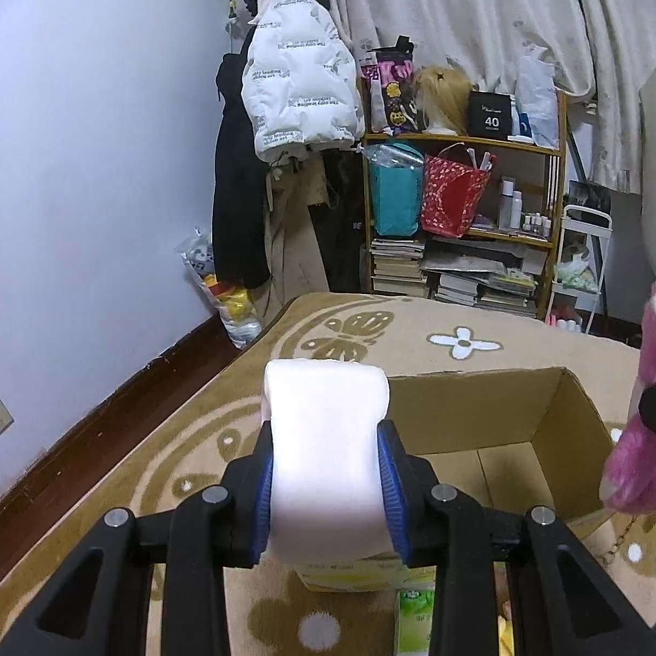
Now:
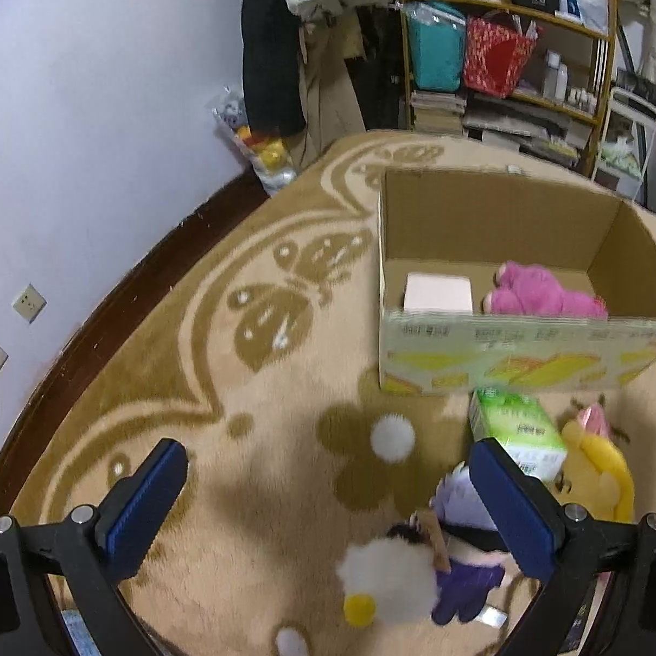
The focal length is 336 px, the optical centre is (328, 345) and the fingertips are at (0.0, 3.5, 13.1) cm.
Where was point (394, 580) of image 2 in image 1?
out of view
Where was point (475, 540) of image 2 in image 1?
out of view
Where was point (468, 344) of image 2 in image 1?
[376, 570]
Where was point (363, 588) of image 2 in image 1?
out of view
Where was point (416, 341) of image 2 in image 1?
[324, 571]
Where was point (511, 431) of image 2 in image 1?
[421, 639]
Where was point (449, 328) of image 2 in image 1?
[351, 564]
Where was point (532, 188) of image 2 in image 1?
[467, 381]
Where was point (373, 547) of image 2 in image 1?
out of view
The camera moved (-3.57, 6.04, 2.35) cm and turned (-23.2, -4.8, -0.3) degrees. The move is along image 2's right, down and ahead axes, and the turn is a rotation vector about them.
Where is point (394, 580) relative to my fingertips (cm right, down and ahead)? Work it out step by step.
In image 1: out of view, so can't triangulate
Depth ≈ 13.9 cm
Right of the camera ≈ 3.4 cm
Down from the camera ≈ 12.1 cm
Offset = (right, down, depth) - fingertips = (3.4, 12.1, 13.9) - (0.0, 3.5, 13.1) = (3.4, 8.6, 0.8) cm
Would closing now pinch that exact spot? no
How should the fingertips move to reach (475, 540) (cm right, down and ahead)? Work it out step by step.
In image 1: out of view, so can't triangulate
Depth ≈ 15.4 cm
Right of the camera ≈ 8.3 cm
Down from the camera ≈ 11.1 cm
Offset = (right, down, depth) - fingertips = (8.3, 11.1, 15.4) - (0.0, 3.5, 13.1) = (8.3, 7.6, 2.3) cm
Would closing now pinch that exact spot? no
